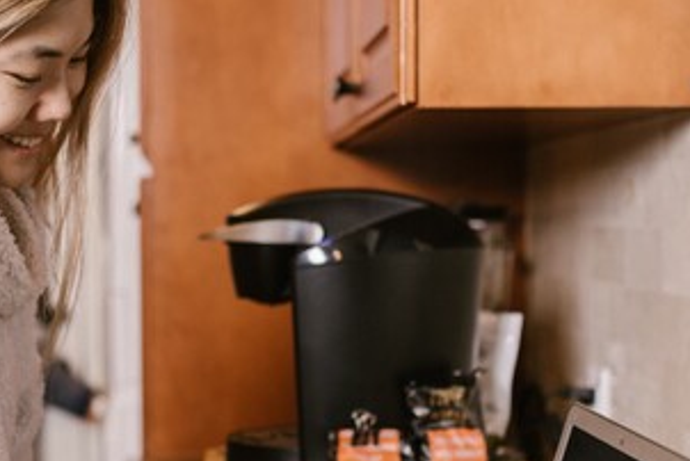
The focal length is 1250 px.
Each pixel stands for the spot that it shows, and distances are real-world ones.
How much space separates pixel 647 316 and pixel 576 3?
40 centimetres

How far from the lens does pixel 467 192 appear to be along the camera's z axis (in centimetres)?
210

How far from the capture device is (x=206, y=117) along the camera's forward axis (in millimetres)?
2073

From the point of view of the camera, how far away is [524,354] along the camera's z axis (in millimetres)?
2064

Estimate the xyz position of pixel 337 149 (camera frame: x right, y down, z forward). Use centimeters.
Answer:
(-1, -13, 208)

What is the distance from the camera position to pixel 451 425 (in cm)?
141

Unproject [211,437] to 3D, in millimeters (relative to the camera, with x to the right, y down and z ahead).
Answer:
(-222, 346, 2072)

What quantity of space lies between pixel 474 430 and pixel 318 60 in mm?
869

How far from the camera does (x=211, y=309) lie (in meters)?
2.07

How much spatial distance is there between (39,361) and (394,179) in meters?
0.99

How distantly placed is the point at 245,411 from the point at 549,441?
0.59 m

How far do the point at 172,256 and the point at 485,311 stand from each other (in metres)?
0.54

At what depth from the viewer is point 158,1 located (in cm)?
208

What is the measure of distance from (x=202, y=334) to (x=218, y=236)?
0.60 meters

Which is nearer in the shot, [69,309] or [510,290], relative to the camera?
[69,309]

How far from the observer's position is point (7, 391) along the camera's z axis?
3.45 ft

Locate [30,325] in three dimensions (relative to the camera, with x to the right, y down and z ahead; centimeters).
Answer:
(-29, 9, 114)

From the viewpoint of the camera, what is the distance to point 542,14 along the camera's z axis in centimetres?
130

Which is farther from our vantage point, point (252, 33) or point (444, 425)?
point (252, 33)

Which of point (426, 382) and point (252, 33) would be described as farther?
point (252, 33)

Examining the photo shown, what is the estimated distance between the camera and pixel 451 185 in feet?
6.86
